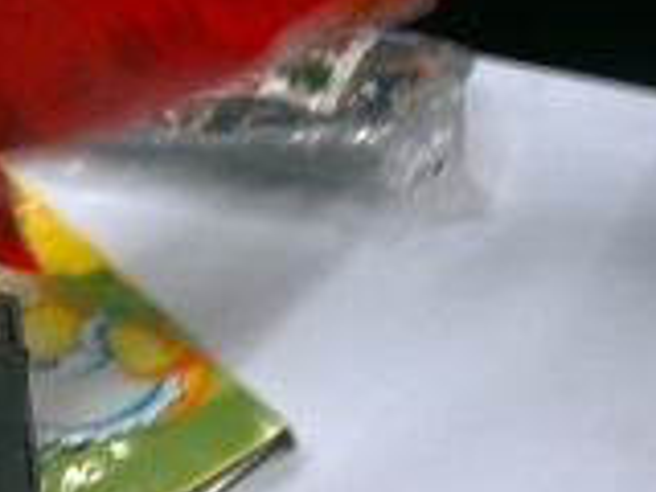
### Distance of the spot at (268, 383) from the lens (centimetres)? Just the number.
27.2

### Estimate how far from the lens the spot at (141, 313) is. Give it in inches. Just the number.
10.7

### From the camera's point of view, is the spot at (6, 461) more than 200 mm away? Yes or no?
no

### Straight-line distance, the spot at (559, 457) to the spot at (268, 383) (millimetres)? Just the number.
90

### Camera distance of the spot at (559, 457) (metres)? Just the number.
0.250

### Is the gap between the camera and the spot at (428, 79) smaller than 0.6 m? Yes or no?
yes

